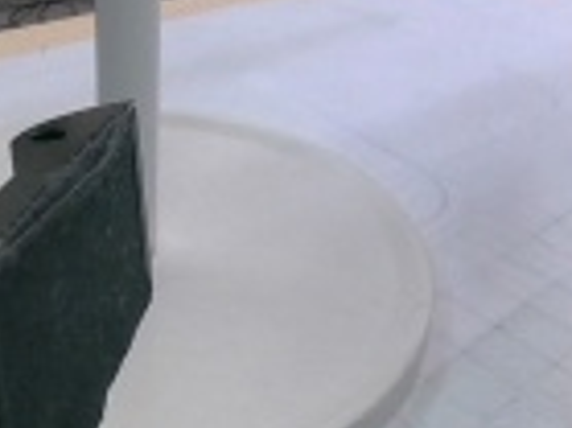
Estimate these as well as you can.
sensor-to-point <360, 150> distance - 403 mm
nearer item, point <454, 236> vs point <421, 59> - point <454, 236>
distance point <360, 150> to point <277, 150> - 47 mm
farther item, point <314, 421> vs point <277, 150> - point <277, 150>
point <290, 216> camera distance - 334 mm
